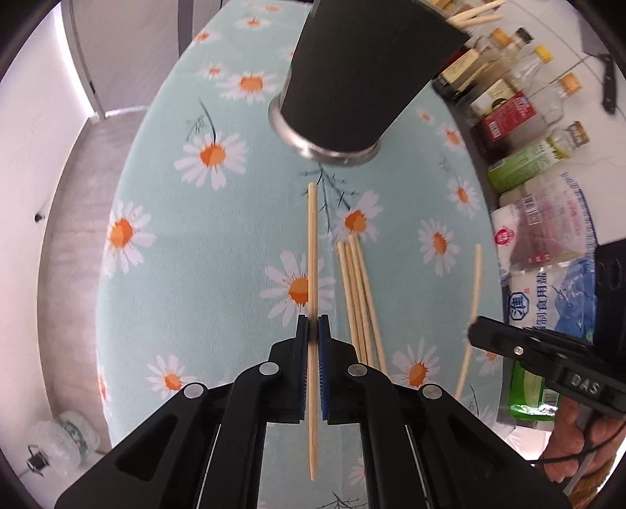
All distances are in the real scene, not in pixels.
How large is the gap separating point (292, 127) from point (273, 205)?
0.07 meters

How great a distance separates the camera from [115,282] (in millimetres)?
133

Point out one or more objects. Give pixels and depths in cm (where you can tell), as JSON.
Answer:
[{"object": "single chopstick", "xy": [313, 274]}, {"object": "black holder", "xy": [367, 74], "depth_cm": 11.7}, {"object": "daisy-print cloth", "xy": [219, 243], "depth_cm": 16.4}]

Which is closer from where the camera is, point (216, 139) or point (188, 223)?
point (188, 223)

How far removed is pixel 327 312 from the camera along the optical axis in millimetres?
178

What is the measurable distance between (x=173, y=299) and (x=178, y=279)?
1.5cm

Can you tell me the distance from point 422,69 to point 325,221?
0.457ft

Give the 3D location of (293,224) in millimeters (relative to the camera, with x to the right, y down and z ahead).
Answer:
(-17, -29, 184)

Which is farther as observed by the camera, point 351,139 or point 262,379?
point 351,139

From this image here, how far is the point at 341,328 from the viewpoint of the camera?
17.8 cm

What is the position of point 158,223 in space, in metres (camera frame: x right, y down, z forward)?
(-0.116, -0.029, 0.152)

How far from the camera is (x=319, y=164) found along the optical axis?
0.20 meters

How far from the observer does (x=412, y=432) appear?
2.41 inches

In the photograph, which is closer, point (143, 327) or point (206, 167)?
point (143, 327)

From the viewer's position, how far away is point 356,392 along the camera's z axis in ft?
0.24

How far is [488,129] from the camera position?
28.8cm

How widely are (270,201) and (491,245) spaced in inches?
11.24

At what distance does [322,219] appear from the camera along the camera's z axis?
0.632 feet
